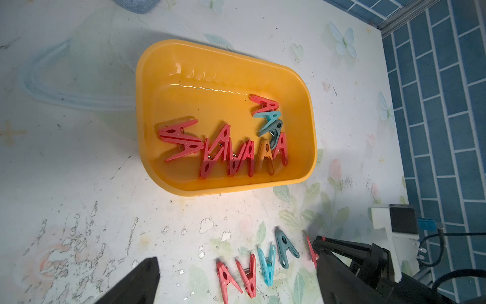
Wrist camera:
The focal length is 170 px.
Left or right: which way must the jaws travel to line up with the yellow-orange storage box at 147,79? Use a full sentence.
To bring the tool in line with the yellow-orange storage box at 147,79, nudge it left.
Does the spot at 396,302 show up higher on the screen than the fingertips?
No.
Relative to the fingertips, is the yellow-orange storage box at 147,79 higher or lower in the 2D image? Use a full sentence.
In the 2D image, the yellow-orange storage box at 147,79 appears higher than the fingertips.
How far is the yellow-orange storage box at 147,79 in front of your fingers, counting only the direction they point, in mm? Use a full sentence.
Along the gripper's pointing direction, the yellow-orange storage box at 147,79 lies ahead of the fingertips by 146 millimeters.
